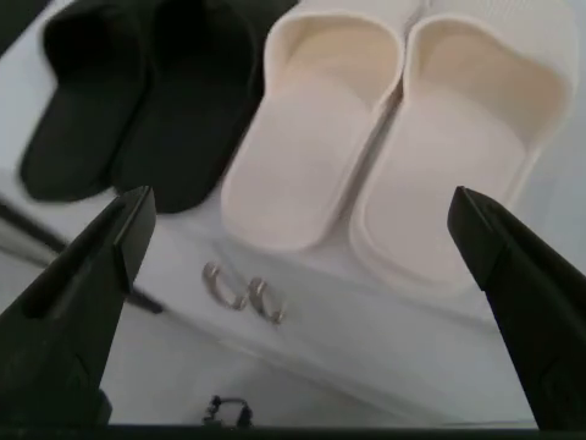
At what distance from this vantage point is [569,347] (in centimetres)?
7.6

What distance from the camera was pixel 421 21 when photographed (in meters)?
0.237

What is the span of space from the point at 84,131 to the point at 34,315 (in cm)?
30.1

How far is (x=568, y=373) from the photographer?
3.01 inches

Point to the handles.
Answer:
(256,295)

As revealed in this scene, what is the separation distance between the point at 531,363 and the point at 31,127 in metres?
0.413

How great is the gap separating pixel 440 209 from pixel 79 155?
27.9cm

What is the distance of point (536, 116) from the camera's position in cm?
23.7

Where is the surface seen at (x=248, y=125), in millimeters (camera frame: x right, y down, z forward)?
(-34, -72, 302)

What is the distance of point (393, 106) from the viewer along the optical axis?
10.70 inches

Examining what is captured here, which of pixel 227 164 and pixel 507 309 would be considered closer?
pixel 507 309

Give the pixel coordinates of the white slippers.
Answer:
(402, 135)

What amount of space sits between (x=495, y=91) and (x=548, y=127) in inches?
1.54

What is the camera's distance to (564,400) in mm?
78

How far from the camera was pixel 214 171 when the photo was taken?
0.944 ft

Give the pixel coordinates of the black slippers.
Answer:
[133, 99]

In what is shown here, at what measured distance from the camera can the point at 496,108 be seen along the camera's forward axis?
0.251 meters

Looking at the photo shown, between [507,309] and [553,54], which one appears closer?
[507,309]

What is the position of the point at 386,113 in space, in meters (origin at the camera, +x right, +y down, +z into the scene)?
(0.062, -0.072, 0.270)

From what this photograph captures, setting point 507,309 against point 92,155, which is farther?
point 92,155
